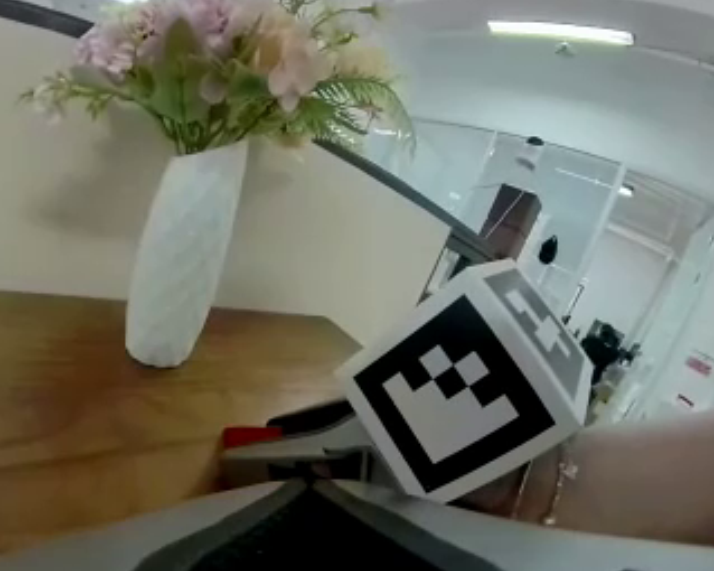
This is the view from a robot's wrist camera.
The extra depth of pixel (x=182, y=249) over pixel (x=547, y=366) is 13 cm.
In the comparison between pixel (x=222, y=160) and pixel (x=92, y=446), the closer to the camera is pixel (x=92, y=446).
Checking pixel (x=182, y=113) against pixel (x=446, y=305), the farther from the camera turns out to be pixel (x=182, y=113).
In this image, the depth of pixel (x=417, y=547) is roughly 6 cm.
The real-world distance between pixel (x=222, y=160) and pixel (x=547, y=366) is approximately 23 cm.
Going straight from pixel (x=417, y=547) to pixel (x=446, y=305) covers 7 cm.
